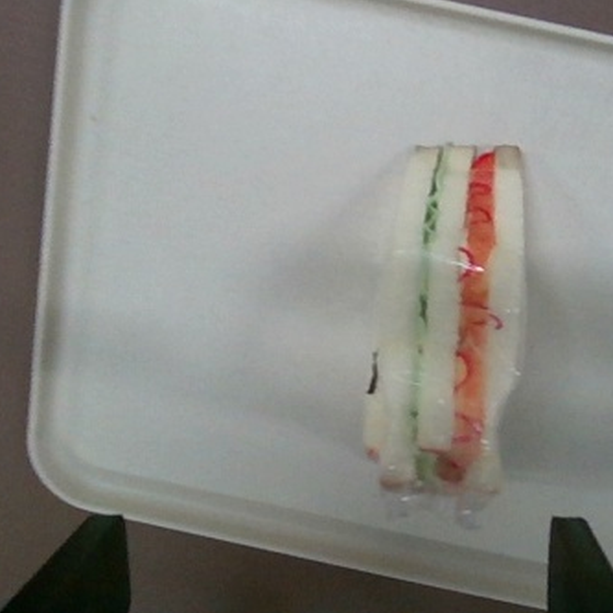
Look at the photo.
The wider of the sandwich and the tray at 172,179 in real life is the tray.
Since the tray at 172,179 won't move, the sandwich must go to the left in the image to meet it.
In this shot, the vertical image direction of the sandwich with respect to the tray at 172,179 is down.
